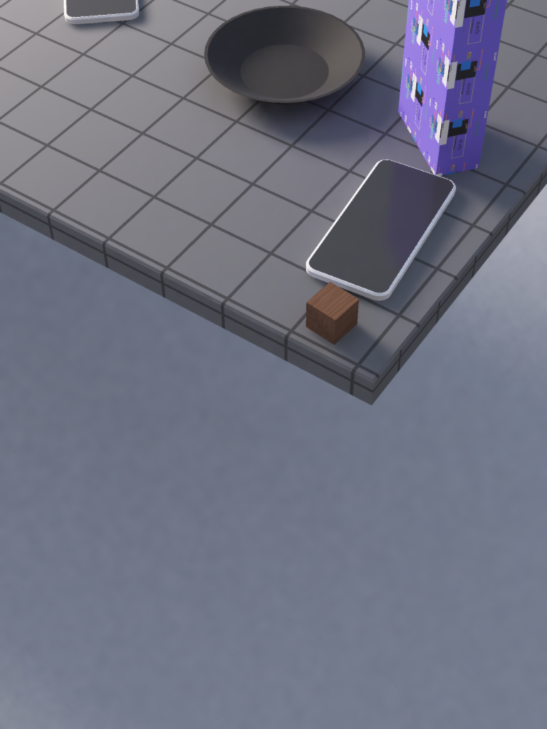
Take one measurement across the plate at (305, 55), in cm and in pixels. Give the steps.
True size ~ 14.4 cm
Edges: (204, 55), (364, 55)
Size in the image = 364 - 204 = 160 px
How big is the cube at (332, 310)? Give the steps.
True size ~ 3.8 cm
Edges: (318, 334), (345, 291)
Size in the image = sqrt((345 - 318)**2 + (334 - 291)**2) = 51 px
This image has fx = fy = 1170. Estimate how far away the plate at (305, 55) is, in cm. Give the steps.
Depth = focal length * true size / size in the image = 1170 * 14.4 / 160 = 105.3 cm
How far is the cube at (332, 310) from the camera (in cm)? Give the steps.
Depth = focal length * true size / size in the image = 1170 * 3.8 / 51 = 87.2 cm
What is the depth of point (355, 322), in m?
0.875
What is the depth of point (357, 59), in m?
1.052
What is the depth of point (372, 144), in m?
1.010
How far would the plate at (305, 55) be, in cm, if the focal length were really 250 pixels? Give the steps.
Depth = focal length * true size / size in the image = 250 * 14.4 / 160 = 22.5 cm
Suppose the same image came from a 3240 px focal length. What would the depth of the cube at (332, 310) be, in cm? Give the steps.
Depth = focal length * true size / size in the image = 3240 * 3.8 / 51 = 241.4 cm
